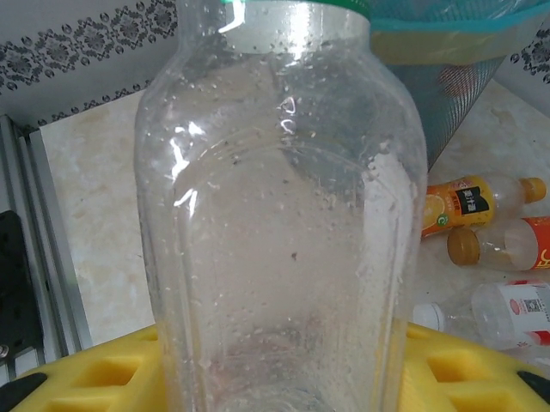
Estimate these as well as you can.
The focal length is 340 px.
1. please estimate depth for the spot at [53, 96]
22.9 inches
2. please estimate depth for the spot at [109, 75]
23.8 inches
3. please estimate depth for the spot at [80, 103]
24.1 inches
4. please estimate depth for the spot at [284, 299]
2.6 inches
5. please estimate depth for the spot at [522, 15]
8.4 inches
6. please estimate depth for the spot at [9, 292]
15.2 inches
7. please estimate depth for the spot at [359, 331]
2.7 inches
